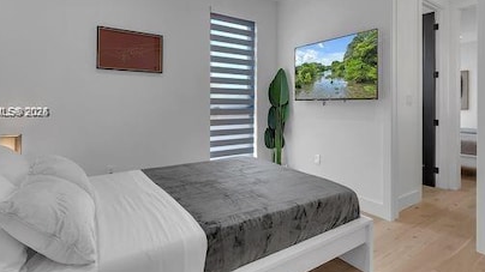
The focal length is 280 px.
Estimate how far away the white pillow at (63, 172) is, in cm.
163.9
